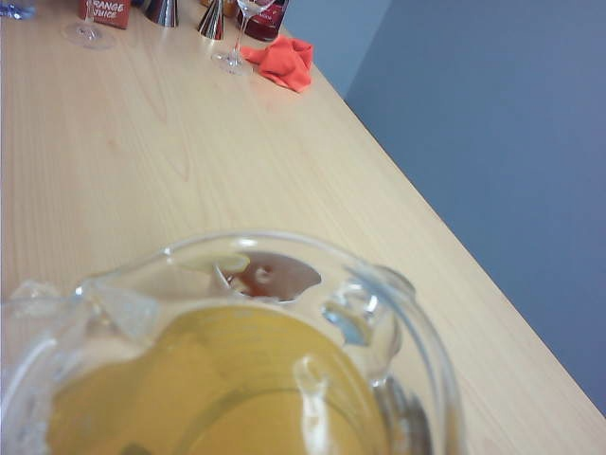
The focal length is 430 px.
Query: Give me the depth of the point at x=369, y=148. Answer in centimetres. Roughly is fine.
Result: ~75 centimetres
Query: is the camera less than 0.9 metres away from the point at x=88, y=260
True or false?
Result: True
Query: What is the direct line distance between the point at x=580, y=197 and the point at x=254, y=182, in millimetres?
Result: ~1302 millimetres
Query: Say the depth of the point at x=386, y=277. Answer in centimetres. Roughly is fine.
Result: ~52 centimetres
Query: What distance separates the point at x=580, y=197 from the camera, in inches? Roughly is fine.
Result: ~56 inches
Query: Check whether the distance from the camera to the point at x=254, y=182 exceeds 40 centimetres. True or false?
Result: True
